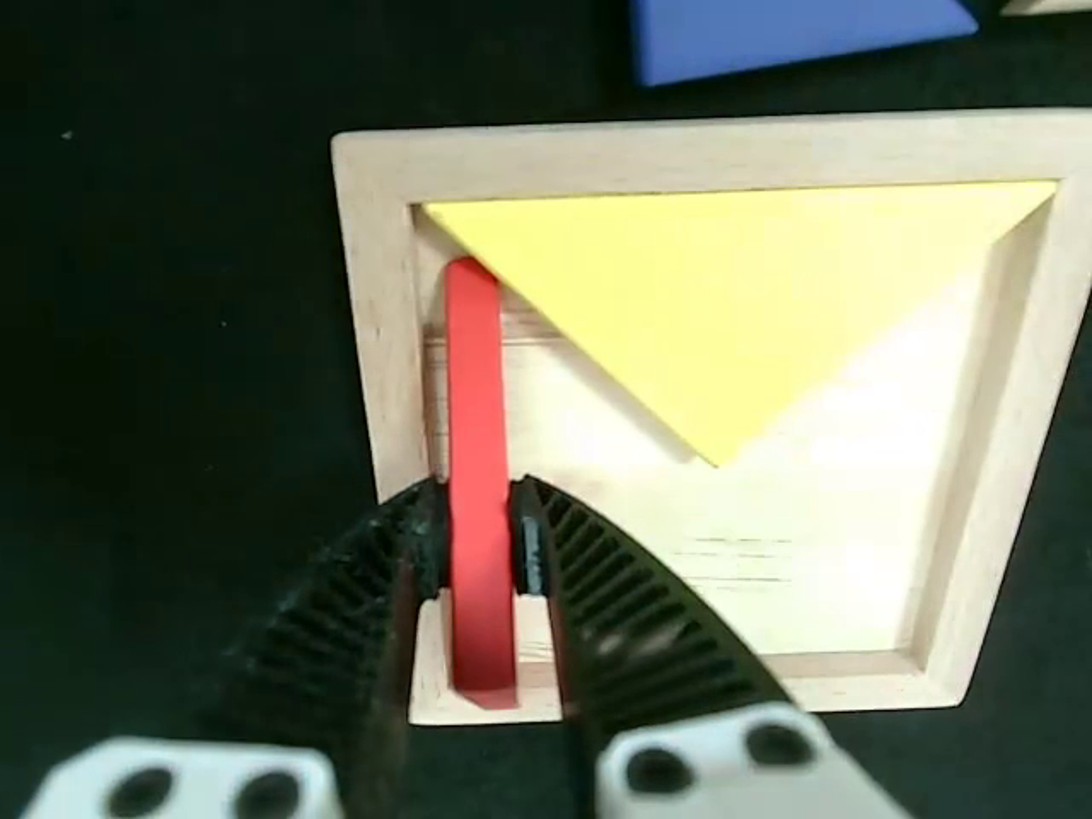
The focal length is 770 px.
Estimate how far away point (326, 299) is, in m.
0.14
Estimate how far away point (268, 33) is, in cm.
11.6
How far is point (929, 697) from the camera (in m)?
0.18
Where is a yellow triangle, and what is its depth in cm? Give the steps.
Location: (734, 290)
Endpoints: (741, 192), (751, 439)
Span in the image = sqrt((751 - 741)^2 + (439 - 192)^2) = 247 px
Actual span ≈ 4.5 cm
Depth = focal length * actual span / span in the image = 770 * 4.5 / 247 = 14.0 cm
